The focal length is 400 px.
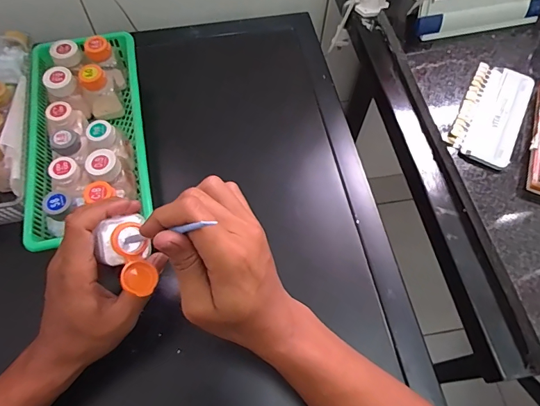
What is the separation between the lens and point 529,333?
1.217 ft

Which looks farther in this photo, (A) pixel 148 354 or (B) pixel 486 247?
(A) pixel 148 354

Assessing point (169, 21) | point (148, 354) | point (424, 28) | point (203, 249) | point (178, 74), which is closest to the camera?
point (203, 249)

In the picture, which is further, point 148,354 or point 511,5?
point 511,5

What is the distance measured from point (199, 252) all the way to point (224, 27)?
0.475 meters

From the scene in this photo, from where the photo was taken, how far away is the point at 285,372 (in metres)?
0.318

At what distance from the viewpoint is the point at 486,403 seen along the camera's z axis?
1.045 m

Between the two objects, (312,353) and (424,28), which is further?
(424,28)

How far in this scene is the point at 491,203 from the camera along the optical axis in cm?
42.3

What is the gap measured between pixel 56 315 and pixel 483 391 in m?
1.104

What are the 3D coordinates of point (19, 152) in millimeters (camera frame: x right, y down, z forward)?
(-286, -57, 442)

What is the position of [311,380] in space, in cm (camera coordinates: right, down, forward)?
(3.2, 14.1, 31.8)

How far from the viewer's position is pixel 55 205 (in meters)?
0.402

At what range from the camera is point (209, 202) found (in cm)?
28.9

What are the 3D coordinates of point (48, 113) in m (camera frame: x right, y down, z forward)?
(-0.259, -0.105, 0.455)

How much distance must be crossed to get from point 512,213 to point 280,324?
0.278m

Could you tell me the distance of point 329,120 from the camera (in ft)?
1.807

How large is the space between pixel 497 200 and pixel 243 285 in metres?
0.301

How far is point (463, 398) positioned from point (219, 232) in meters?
1.091

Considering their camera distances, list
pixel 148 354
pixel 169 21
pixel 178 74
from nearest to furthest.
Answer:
pixel 148 354
pixel 178 74
pixel 169 21

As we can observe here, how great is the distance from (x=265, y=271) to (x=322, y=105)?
0.336 m

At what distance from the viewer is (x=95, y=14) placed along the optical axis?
0.644 m

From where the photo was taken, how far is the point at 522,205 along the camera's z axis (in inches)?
16.68
